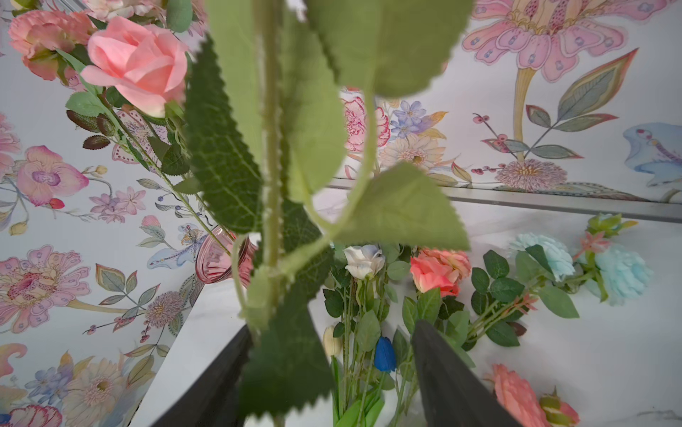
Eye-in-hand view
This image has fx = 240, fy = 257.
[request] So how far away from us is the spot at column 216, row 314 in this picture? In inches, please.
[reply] 23.6 in or so.
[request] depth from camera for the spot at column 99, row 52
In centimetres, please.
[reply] Approximately 15.4 cm.
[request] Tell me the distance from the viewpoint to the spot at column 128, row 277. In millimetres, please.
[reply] The camera is 589 mm from the spot at column 128, row 277.
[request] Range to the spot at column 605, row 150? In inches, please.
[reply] About 12.2 in.
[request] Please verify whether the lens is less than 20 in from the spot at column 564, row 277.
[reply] yep
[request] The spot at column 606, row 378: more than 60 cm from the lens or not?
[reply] nope
